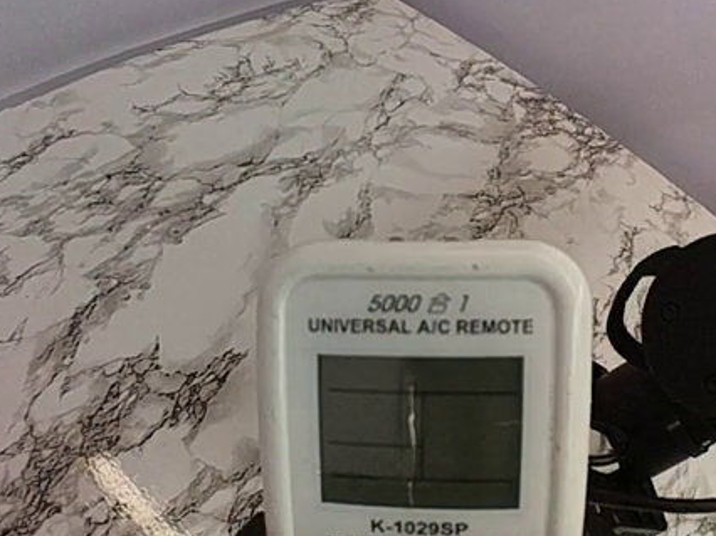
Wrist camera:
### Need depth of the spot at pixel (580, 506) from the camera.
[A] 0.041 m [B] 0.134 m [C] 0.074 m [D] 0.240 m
C

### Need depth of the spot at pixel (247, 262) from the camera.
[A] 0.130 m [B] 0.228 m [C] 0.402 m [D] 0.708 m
C

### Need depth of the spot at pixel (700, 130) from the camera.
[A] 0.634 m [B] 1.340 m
A

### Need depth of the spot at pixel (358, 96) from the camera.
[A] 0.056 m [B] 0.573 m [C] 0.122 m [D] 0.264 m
B

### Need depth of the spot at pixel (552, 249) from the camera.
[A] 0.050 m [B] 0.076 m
B

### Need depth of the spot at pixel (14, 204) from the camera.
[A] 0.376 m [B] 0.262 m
A

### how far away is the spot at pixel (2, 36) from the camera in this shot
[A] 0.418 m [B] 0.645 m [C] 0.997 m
A

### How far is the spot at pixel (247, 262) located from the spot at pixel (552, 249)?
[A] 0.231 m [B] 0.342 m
B

